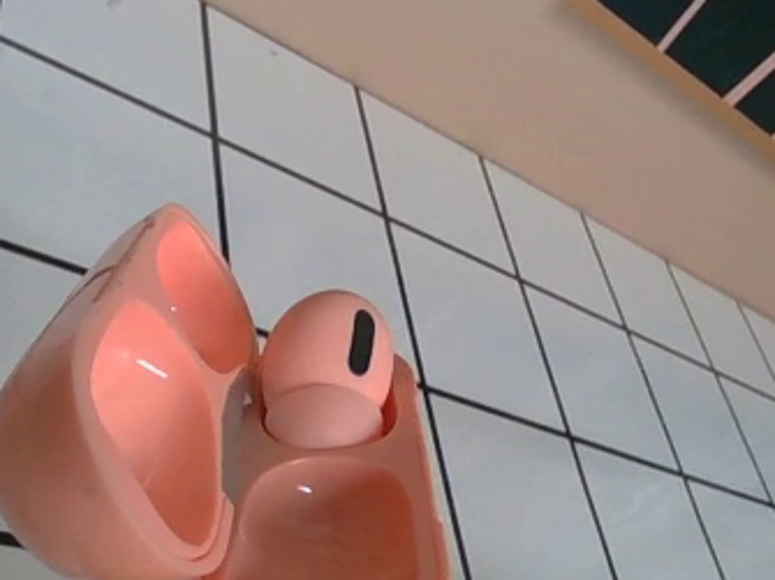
To reach the lid, does the salmon-pink rounded charging case at pixel (x=320, y=558) need to go left or right, judging by the image?
[a] right
[b] left
b
Which way must the lid move to reach the earbud, left or right?
[a] right
[b] left
a
In this photo, which way must the salmon-pink rounded charging case at pixel (x=320, y=558) travel vertically to reach the lid: up or down?
[a] down
[b] up
b
Toward the earbud: does the lid go closer to the camera or farther from the camera?
[a] farther
[b] closer
a
Is the salmon-pink rounded charging case at pixel (x=320, y=558) located up or down from the earbud, as seen in the picture?
[a] up
[b] down
b
Is the width of the earbud smaller than 27 millimetres?
[a] Yes
[b] No
a
